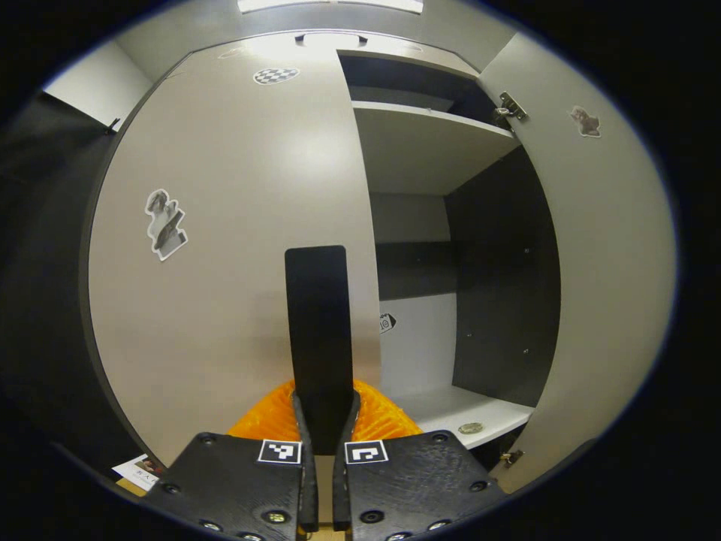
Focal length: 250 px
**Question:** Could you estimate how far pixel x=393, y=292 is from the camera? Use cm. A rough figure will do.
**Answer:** 46

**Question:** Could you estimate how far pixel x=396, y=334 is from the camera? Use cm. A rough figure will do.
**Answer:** 46

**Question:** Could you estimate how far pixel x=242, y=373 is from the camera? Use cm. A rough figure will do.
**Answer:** 12

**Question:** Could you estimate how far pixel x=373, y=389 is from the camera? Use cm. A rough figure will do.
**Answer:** 12

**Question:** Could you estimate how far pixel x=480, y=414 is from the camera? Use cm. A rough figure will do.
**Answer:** 27

